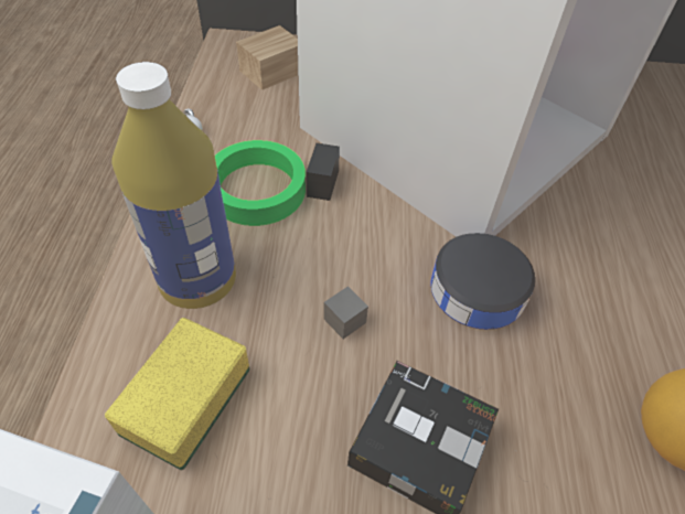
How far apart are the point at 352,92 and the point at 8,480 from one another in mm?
433

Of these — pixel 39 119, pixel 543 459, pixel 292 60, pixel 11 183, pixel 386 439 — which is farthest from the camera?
pixel 39 119

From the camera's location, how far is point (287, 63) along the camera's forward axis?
682mm

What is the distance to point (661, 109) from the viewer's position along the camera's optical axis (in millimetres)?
688

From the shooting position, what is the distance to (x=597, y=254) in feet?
1.772

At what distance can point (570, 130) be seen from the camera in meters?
0.632

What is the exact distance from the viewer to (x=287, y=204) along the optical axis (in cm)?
54.2

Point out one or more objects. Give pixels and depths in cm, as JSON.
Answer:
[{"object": "box", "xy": [424, 440], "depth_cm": 39.0}, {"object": "block", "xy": [345, 312], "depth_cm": 45.8}]

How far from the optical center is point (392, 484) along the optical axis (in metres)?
0.388

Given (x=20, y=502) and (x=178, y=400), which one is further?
(x=178, y=400)

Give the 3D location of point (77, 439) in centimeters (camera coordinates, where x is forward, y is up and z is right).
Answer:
(41.2, -13.3, -19.3)

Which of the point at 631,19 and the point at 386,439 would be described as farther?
the point at 631,19

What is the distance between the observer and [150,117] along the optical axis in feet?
1.163

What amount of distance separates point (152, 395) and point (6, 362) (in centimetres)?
119.8

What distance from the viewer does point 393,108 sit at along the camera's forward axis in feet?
1.680

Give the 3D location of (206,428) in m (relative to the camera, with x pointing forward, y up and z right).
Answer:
(0.410, -0.125, -0.099)

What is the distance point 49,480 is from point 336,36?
430 mm

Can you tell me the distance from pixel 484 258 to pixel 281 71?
359mm
